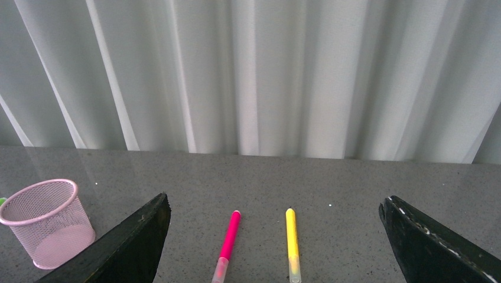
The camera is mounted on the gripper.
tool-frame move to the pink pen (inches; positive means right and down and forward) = (-1.8, 10.0, 6.8)
